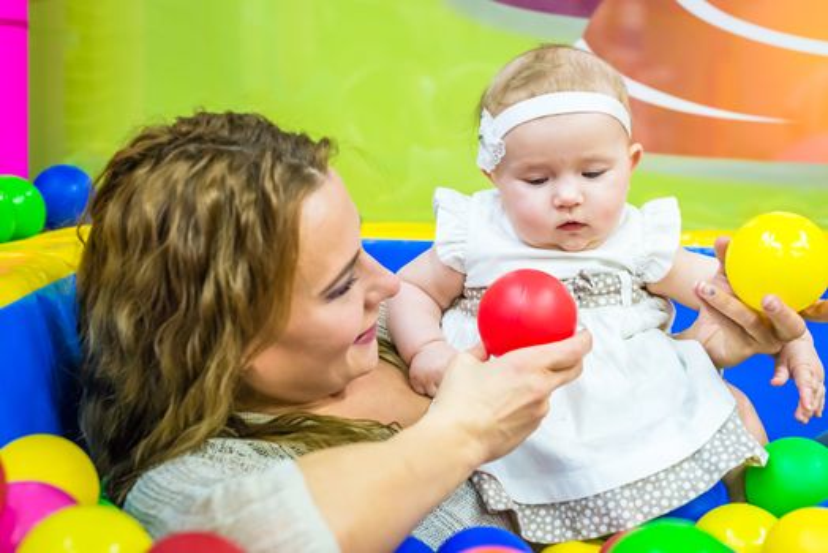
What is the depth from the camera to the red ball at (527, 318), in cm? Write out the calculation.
Opposite edges: (477, 312), (577, 312)
Actual span across the view ≈ 8.2 cm
Apparent span = 577 − 477 = 100 px
Focal length ≈ 1040 px
Depth = focal length × actual span / apparent span = 1040 × 8.2 / 100 = 85.3 cm
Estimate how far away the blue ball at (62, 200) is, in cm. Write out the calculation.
Opposite edges: (62, 163), (62, 227)
Actual span across the view ≈ 11.5 cm
Apparent span = 227 − 163 = 64 px
Depth = focal length × actual span / apparent span = 1040 × 11.5 / 64 = 186.9 cm
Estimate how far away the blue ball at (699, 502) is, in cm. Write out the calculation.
Opposite edges: (666, 517), (723, 481)
Actual span across the view ≈ 6.9 cm
Apparent span = √((723 − 666)² + (517 − 481)²) = 67 px
Depth = focal length × actual span / apparent span = 1040 × 6.9 / 67 = 107.1 cm
